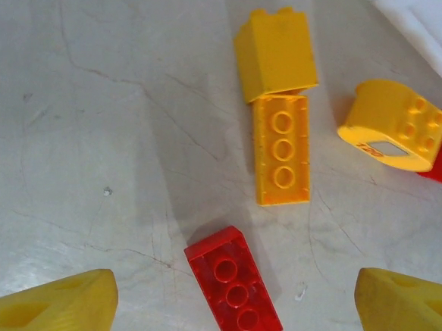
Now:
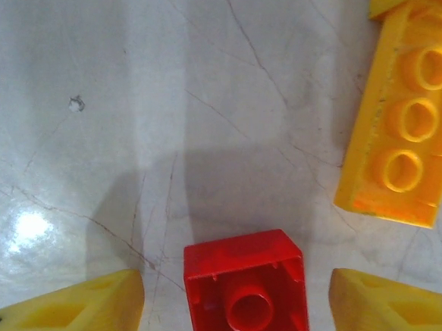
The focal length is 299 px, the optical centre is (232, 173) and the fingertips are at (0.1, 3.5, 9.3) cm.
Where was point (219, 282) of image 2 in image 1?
[206, 260]
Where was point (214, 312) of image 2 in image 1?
[208, 276]
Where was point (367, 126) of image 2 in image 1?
[259, 160]
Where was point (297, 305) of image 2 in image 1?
[248, 259]
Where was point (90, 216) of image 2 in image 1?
[129, 248]
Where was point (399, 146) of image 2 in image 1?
[279, 165]
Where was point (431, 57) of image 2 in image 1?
[281, 117]
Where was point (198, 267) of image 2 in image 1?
[193, 254]
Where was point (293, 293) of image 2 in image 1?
[244, 254]
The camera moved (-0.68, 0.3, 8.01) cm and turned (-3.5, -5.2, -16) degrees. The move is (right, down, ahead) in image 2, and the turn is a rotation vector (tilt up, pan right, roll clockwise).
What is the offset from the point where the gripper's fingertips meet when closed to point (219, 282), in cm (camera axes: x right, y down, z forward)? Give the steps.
Same point in image 1: (206, 260)
Lens distortion: small
With the camera's turn undone = (206, 260) rotated by (3.5, 5.2, 16) degrees = (213, 234)
Shift in y = 234 - 282 = -48 px
Pixels from centre = 234 - 173 = 61 px
Depth = (focal length * move down - pixels from centre * move ahead) / shift = (299 * 0.3 - 61 * 8.01) / (-48) = (89.7 - 488.61) / (-48) = -398.91 / (-48) = 8.3 cm
Right of the camera = (x - centre x) * depth / focal length = (219 - 232) * 8.3 / 299 = -0.4 cm
Down from the camera = (y - centre y) * depth / focal length = (282 - 173) * 8.3 / 299 = 3.0 cm
From the fingertips = (right, down, depth) - fingertips = (-0.4, 3.0, 8.3) - (0.1, 3.5, 9.3) = (-0.5, -0.5, -1.0) cm
Between the fingers? yes
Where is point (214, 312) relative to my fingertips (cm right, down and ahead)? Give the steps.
Same point in image 1: (208, 276)
Lens distortion: small
With the camera's turn undone = (208, 276) rotated by (3.5, 5.2, 16) degrees = (211, 249)
Shift in y = 249 - 312 = -63 px
Pixels from centre = 249 - 173 = 76 px
Depth = (focal length * move down - pixels from centre * move ahead) / shift = (299 * 0.3 - 76 * 8.01) / (-63) = (89.7 - 608.76) / (-63) = -519.06 / (-63) = 8.2 cm
Right of the camera = (x - centre x) * depth / focal length = (214 - 232) * 8.2 / 299 = -0.5 cm
Down from the camera = (y - centre y) * depth / focal length = (312 - 173) * 8.2 / 299 = 3.8 cm
From the fingertips = (right, down, depth) - fingertips = (-0.5, 3.8, 8.2) - (0.1, 3.5, 9.3) = (-0.6, 0.3, -1.1) cm
Between the fingers? yes
